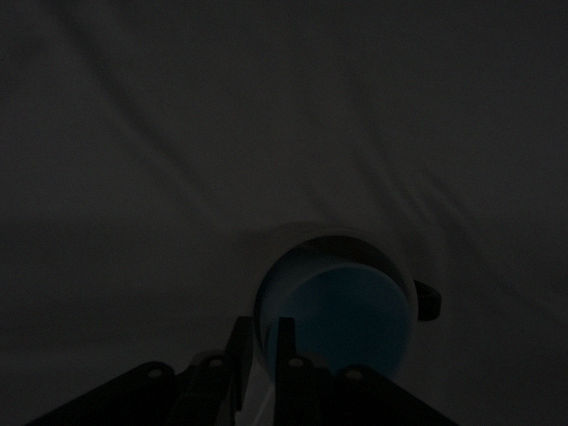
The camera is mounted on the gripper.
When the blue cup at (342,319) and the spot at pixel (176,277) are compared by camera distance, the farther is the spot at pixel (176,277).
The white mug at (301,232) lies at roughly 248 millimeters from the camera.
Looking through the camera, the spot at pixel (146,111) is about 246 millimeters away.
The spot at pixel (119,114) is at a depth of 244 millimeters.
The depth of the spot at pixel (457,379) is 291 millimeters.
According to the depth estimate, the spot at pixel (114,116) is 243 millimeters from the camera.
